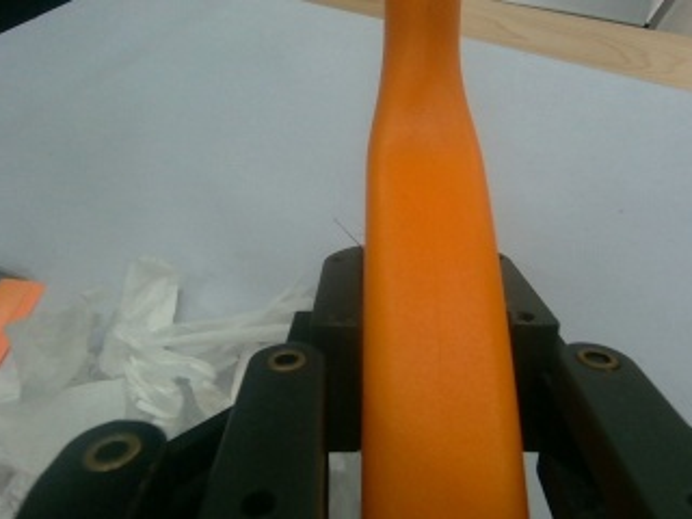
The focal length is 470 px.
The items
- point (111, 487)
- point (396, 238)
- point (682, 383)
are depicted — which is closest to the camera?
point (111, 487)

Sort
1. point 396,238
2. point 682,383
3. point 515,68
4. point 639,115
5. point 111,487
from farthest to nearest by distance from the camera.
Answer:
point 515,68 → point 639,115 → point 682,383 → point 396,238 → point 111,487

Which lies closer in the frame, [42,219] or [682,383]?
[682,383]

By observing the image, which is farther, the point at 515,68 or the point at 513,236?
the point at 515,68

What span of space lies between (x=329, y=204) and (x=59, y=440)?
5.31 inches

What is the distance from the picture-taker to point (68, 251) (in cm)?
22.4

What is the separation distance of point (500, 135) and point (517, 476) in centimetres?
20.2

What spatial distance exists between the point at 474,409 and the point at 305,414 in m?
0.024

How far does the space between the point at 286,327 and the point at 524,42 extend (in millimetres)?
277

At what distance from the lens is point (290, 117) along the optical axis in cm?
26.8

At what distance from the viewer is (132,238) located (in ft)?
0.734

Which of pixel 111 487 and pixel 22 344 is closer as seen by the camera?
pixel 111 487

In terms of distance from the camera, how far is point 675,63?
279mm

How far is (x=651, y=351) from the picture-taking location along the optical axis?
0.493 ft

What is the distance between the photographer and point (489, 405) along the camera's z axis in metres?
0.066

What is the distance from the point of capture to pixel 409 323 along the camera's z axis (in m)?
0.074

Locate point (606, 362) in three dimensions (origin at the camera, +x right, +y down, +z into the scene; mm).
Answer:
(41, 16, 71)

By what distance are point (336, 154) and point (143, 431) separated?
0.196 metres

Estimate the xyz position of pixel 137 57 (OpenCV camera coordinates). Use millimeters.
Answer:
(-148, -144, 341)

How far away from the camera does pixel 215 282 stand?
0.653 feet

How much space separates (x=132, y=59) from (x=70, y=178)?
12.7 centimetres

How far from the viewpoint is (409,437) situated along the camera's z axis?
0.065 metres

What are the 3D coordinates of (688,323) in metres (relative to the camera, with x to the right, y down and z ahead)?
(0.118, 0.022, 0.154)
